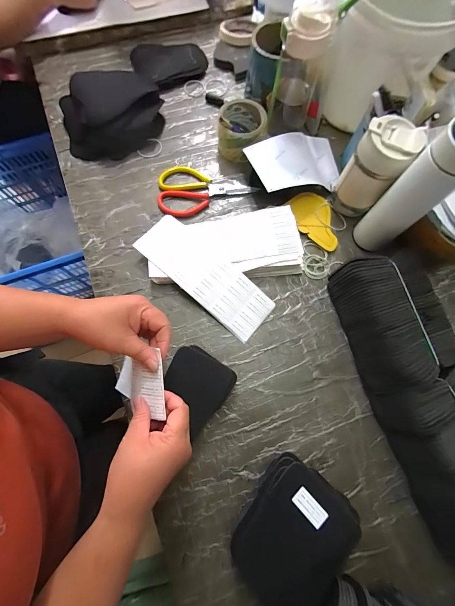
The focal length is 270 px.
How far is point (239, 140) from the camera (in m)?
0.499
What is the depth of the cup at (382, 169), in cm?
45.7
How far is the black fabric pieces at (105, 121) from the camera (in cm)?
54.4
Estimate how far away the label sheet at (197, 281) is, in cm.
47.1
